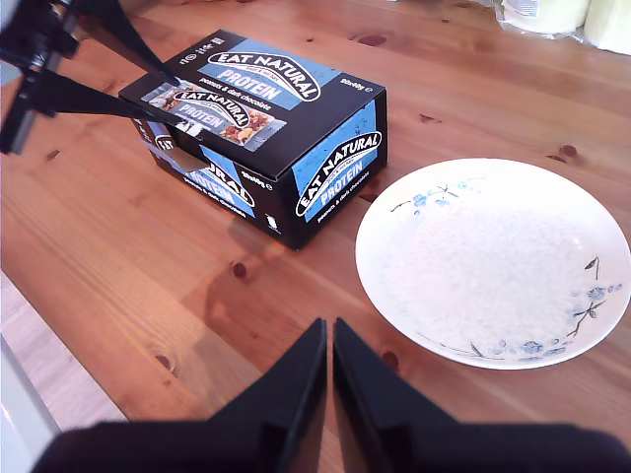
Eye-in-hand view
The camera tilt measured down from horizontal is 50°.
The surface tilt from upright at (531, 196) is 43°.
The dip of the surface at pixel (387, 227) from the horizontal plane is 50°.
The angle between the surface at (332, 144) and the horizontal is 89°.
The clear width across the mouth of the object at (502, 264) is 18.3 cm.
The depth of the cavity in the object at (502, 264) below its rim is 2.9 cm.
